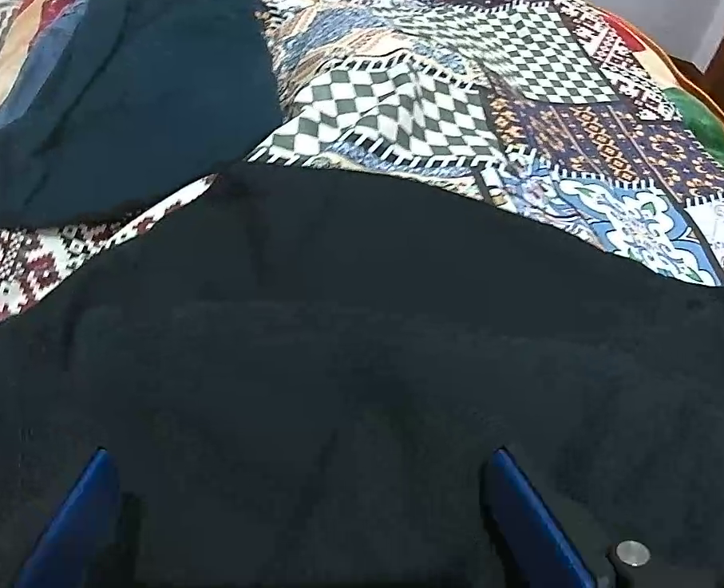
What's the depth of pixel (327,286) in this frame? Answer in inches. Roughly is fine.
about 8 in
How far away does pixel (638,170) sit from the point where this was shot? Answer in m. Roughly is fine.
about 0.39 m
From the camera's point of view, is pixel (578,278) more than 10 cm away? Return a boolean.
true
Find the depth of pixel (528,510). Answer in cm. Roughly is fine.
about 9 cm
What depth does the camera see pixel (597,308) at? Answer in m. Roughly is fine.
about 0.21 m
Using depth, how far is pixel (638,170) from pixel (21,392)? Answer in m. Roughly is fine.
about 0.49 m
